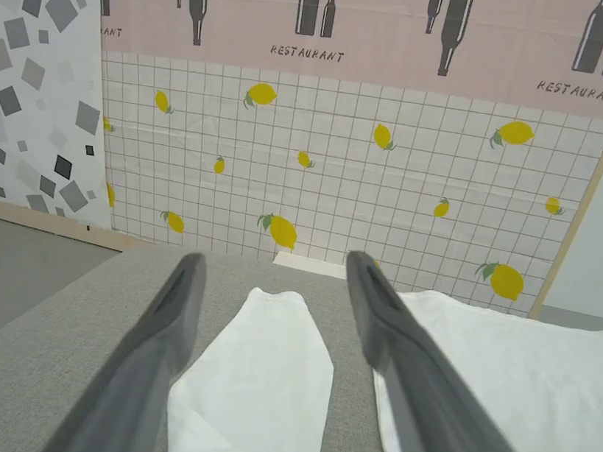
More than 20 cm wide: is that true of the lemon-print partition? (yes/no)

yes

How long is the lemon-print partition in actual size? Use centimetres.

126.9

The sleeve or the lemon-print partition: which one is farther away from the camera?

lemon-print partition

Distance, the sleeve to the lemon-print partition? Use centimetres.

74.3

